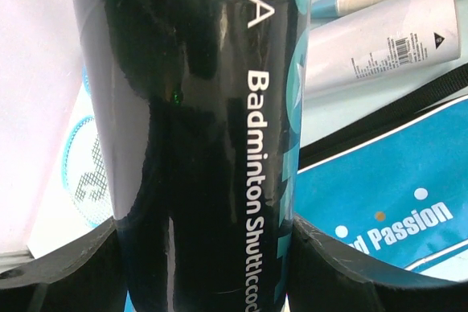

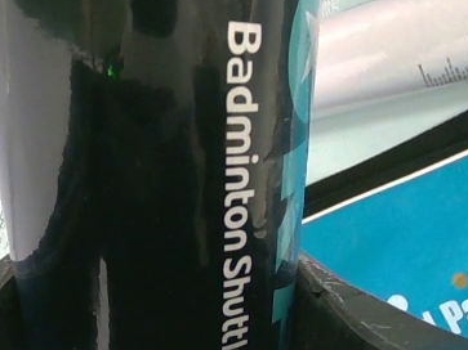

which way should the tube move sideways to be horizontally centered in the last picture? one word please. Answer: right
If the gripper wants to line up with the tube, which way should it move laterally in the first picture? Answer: right
